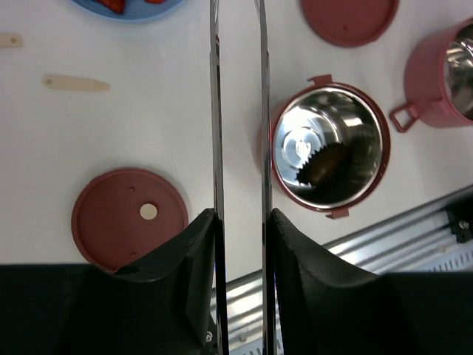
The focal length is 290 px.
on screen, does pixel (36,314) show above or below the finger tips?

below

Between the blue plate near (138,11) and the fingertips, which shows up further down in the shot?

the fingertips

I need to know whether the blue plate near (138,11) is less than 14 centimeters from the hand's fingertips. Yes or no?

no

